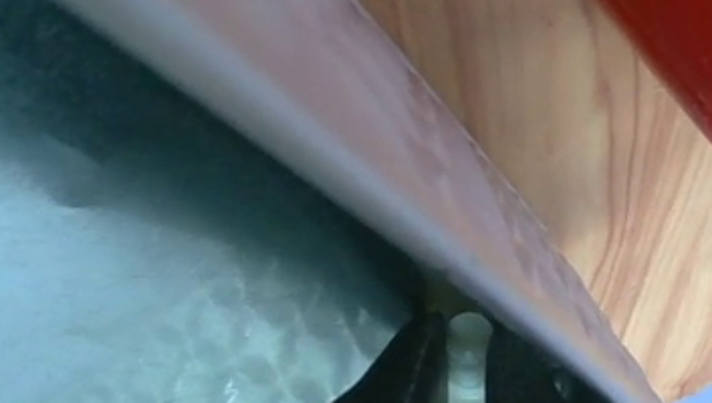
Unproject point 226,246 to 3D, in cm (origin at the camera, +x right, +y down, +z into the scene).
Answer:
(-1.6, 0.6, 11.8)

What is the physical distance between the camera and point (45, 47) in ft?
0.284

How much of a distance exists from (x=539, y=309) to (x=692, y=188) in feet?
0.285

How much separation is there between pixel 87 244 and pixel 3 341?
0.019m

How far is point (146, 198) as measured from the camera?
4.19 inches

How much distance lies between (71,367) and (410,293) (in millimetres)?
51

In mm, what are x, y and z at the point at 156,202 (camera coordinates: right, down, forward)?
(-23, 0, 107)

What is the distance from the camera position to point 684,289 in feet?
0.670

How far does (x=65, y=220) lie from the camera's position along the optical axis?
104mm

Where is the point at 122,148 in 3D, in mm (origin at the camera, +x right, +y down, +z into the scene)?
(-25, -6, 99)

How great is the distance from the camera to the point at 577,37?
0.114 meters

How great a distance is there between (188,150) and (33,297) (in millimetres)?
28

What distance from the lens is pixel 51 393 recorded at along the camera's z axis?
127 mm

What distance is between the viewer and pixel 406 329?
136mm

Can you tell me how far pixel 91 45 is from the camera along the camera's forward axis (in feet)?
0.290

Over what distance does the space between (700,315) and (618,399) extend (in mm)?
141

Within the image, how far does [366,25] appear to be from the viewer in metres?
0.094
